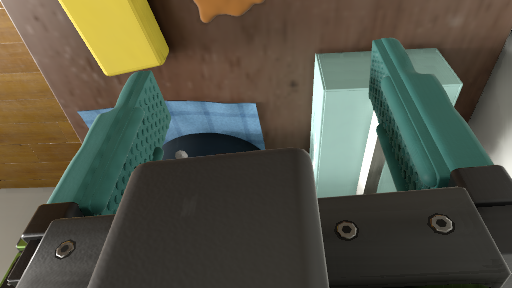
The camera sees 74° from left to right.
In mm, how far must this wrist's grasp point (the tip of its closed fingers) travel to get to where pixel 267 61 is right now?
184

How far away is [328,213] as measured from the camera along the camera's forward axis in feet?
0.234

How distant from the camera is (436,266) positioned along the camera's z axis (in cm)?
6.0

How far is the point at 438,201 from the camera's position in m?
0.069

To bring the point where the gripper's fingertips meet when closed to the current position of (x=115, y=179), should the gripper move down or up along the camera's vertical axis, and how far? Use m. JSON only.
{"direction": "down", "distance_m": 0.039}

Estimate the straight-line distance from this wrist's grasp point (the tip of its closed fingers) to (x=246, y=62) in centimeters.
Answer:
18.5

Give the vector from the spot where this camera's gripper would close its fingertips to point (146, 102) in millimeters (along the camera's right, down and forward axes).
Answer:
(-48, 11, -14)

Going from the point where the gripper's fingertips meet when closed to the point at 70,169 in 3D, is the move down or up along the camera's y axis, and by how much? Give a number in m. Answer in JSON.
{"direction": "down", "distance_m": 0.036}

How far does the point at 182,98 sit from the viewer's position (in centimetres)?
36.4

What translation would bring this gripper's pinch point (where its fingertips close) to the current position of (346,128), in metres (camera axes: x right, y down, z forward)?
(0.079, 0.014, 0.154)

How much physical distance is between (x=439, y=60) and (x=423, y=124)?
0.790 feet

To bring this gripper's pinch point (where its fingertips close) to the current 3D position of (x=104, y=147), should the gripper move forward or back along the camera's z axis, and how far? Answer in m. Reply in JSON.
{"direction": "back", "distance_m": 0.040}

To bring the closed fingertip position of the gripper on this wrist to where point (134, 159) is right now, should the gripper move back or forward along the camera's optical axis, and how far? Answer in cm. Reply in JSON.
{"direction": "back", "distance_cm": 2.7}

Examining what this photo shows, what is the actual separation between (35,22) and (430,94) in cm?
33.8

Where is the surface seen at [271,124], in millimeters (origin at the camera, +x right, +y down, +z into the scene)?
(18, -22, 386)

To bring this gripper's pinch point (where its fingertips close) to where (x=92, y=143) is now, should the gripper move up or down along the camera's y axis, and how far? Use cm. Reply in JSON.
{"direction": "down", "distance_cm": 2.8}

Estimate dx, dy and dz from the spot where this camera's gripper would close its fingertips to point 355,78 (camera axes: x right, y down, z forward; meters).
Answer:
(0.082, -0.027, 0.134)

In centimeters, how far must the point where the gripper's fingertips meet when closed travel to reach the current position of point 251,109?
21.5

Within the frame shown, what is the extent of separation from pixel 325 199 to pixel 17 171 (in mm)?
1991

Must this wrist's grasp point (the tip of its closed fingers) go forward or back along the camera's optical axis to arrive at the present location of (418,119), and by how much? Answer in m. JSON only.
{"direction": "back", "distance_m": 0.054}
